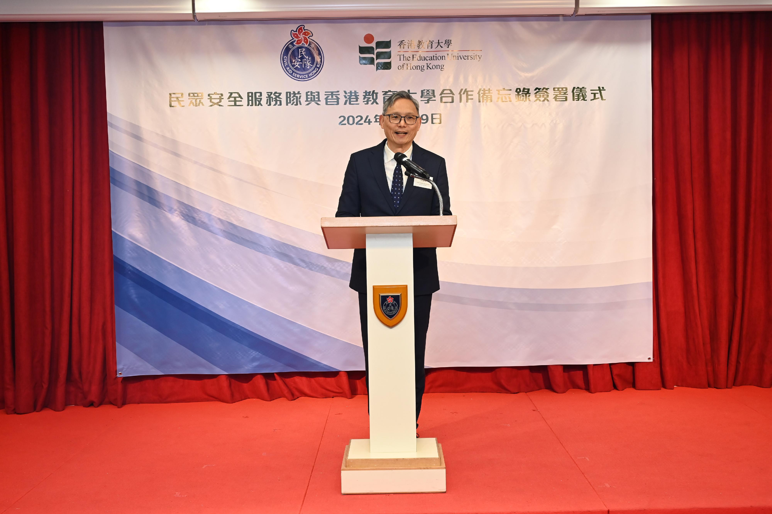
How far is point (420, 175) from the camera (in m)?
2.248
